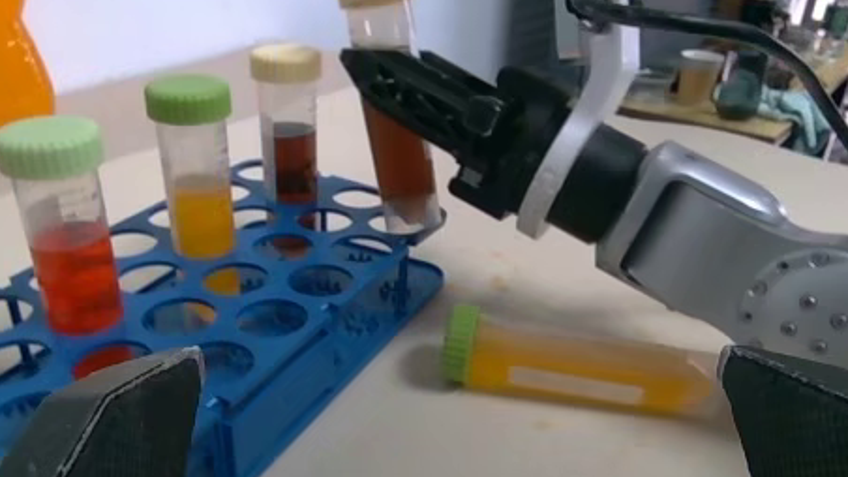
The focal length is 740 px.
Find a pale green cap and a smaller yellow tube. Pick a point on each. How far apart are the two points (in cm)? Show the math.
Pale green cap: at (466, 316), depth ~ 32.0 cm
Smaller yellow tube: at (496, 357), depth ~ 31.8 cm
Difference in the image plane ~ 2.2 cm
Depth difference = 32.0 - 31.8 = 0.2 cm
Total distance = sqrt(difference in the image plane**2 + depth difference**2) = sqrt(2.2**2 + 0.2**2) = 2.2 cm
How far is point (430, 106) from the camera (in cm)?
31.0
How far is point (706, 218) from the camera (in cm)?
28.7
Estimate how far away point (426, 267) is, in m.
0.411
